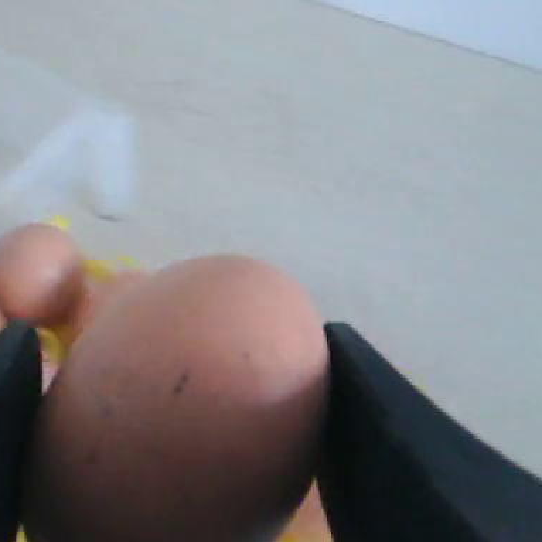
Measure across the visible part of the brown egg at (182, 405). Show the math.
True span ≈ 4.0 cm
Opposite edges: (43, 405), (326, 405)
Span in pixels = 326 − 43 = 283 px
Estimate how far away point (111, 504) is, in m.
0.085
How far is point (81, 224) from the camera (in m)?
0.378
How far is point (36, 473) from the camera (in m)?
0.096
